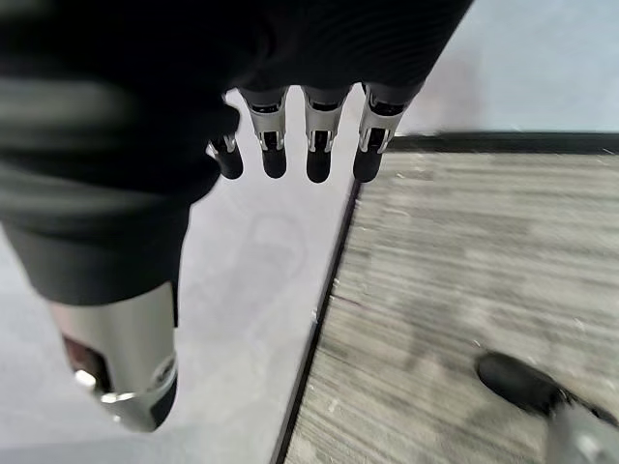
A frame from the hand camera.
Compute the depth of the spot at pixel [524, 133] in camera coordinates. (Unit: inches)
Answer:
22.3
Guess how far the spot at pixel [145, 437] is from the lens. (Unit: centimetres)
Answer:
40.4
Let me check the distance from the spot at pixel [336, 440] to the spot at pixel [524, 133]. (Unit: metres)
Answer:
0.699
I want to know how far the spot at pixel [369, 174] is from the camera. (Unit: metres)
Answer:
0.157
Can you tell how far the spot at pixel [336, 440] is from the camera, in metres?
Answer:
0.629
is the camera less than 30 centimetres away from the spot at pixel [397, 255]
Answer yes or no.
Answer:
No.
